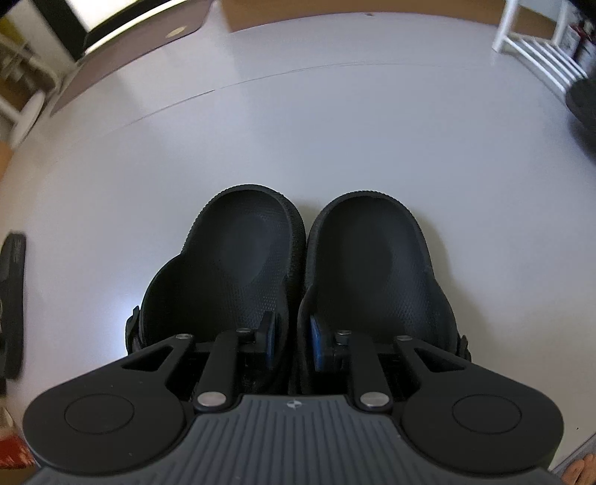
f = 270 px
Input: depth from camera for the spot at (69, 159)
Give it in cm.
Output: 39.3
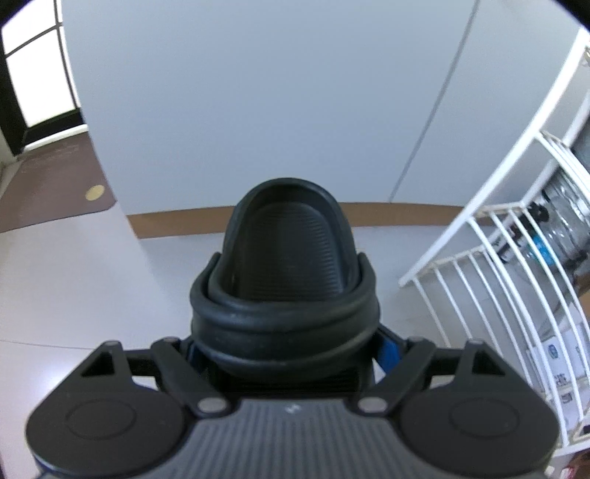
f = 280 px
Input: depth from camera for the spot at (399, 189)
Give it in cm.
Output: 45.2
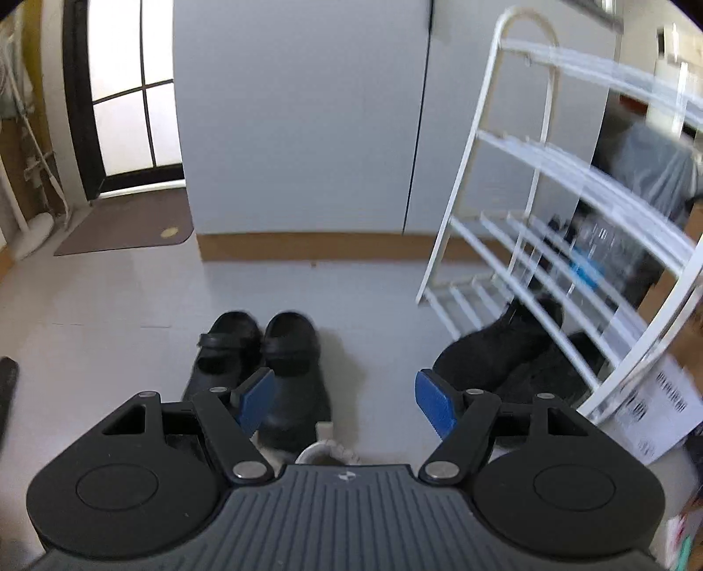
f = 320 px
Input: depth from camera for the spot at (384, 70)
Give it in cm.
Output: 49.7
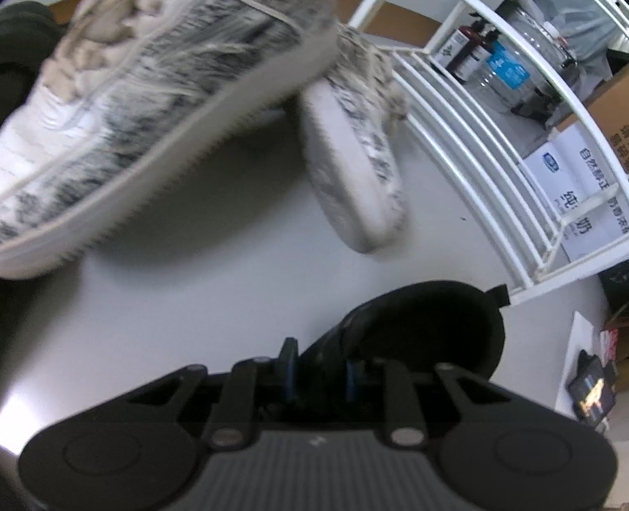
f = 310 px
Input: depth from camera for the spot at (350, 122)
Give it in cm.
Output: 19.1
